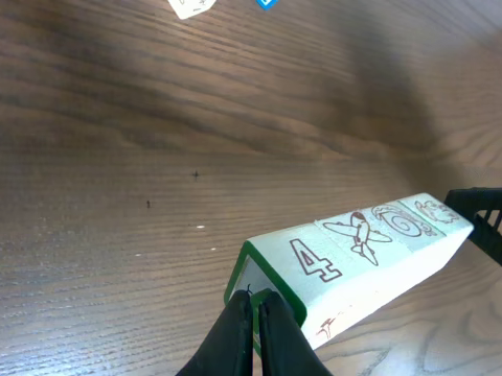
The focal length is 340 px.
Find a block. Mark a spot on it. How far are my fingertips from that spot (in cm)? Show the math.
Where the fingertips would meet: pixel (254, 309), depth: about 9.5 cm
Block: pixel (340, 262), depth: about 10.5 cm
Ahead = object depth - fingertip depth = 10.5 - 9.5 = 1.0 cm
Right of the fingertips: about 2.6 cm
Down from the fingertips: about -1.1 cm
Distance = sqrt(ahead^2 + right^2 + down^2) = sqrt(1.0^2 + 2.6^2 + (-1.1)^2) = 3.0 cm
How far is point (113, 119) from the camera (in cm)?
20.8
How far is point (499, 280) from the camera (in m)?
0.461
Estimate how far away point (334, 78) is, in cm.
32.3
